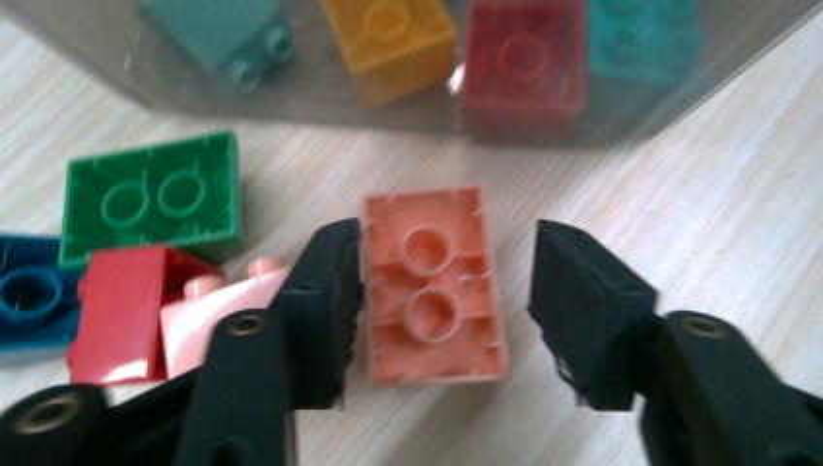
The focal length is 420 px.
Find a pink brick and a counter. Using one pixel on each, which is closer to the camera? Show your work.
Pink brick: pixel (433, 286), depth ≈ 9.3 cm
Counter: pixel (738, 195), depth ≈ 12.8 cm
Depths: 9.3 < 12.8
Answer: pink brick
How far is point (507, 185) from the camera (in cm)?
13.4
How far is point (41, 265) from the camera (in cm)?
11.9
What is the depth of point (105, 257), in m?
0.101
